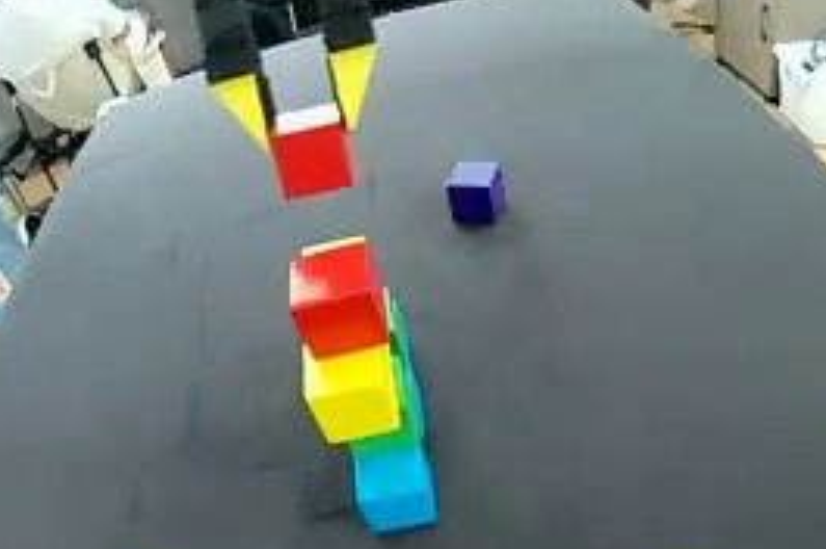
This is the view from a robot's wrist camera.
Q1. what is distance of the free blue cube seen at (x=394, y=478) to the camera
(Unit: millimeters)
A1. ~280 mm

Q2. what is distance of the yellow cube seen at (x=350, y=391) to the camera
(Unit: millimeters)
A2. ~244 mm

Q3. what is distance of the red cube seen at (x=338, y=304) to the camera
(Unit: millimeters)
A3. ~238 mm

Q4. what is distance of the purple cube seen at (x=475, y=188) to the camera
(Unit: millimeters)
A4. ~416 mm

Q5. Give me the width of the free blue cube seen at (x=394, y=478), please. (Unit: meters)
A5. ~0.034 m

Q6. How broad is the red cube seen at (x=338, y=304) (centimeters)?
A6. ~3.4 cm

